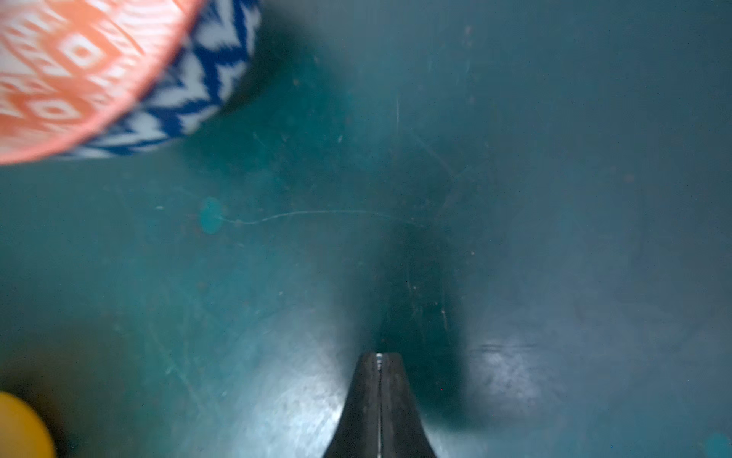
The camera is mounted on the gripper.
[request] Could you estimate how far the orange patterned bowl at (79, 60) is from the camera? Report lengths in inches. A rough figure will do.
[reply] I'd say 4 in.
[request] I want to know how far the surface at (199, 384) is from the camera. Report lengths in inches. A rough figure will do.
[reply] Close to 4 in.
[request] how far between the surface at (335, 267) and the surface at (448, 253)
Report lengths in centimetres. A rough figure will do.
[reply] Roughly 5 cm in a straight line.
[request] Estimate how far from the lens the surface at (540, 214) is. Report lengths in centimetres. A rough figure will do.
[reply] Roughly 10 cm.
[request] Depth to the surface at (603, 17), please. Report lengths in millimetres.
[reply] It's roughly 99 mm from the lens.
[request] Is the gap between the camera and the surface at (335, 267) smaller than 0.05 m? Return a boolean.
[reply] False
